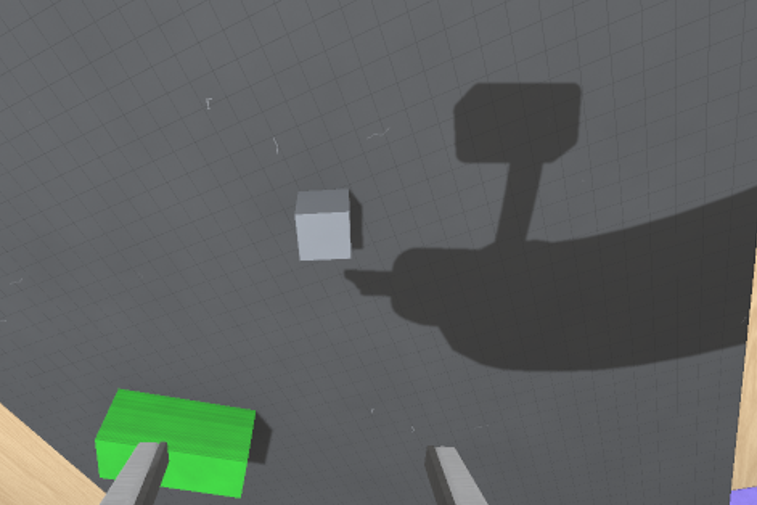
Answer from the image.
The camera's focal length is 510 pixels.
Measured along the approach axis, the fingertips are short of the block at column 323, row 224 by 16 centimeters.
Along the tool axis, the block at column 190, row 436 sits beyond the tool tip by 21 centimeters.
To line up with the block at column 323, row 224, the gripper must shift right.
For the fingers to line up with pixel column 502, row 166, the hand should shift 11 centimeters right.
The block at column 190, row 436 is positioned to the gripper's left.
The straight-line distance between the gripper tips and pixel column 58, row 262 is 27 centimeters.
